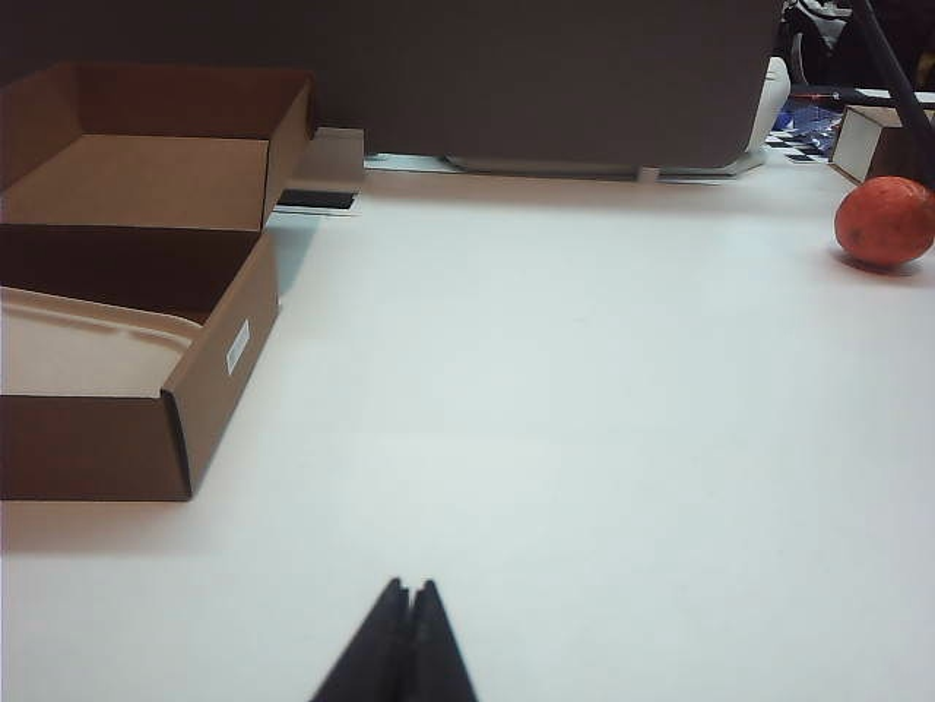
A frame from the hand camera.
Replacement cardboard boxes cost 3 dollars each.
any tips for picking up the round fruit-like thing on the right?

Grip gently around its middle; it may roll.

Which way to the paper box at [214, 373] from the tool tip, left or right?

Left.

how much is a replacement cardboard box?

3 dollars each

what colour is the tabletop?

The tabletop is white.

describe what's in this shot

An open brown cardboard box sits on the left of a white table, with a round orange object at the right, a dark panel behind and dark gripper tips at the bottom.

